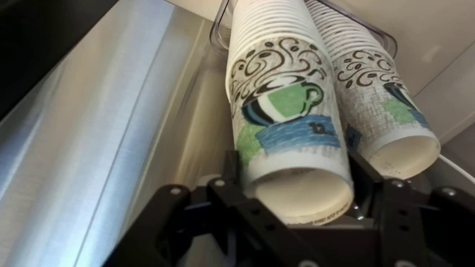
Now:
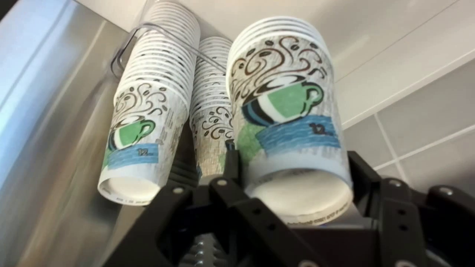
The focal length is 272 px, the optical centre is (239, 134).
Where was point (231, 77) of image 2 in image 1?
moved
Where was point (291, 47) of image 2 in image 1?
moved
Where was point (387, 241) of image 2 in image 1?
on the gripper
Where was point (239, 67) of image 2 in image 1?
moved
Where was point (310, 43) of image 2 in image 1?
moved
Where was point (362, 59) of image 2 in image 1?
out of view
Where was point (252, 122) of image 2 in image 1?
moved
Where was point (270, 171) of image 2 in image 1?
moved
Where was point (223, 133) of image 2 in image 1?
[375, 77]
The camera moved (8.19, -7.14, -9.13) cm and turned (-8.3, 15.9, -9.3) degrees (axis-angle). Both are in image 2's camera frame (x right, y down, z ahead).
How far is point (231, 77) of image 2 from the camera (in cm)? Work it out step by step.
Same point in image 1: it moved, so can't triangulate
Depth by eye ≈ 19.7 cm
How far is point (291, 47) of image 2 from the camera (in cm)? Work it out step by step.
Same point in image 1: it moved, so can't triangulate
Depth by eye ≈ 17.7 cm
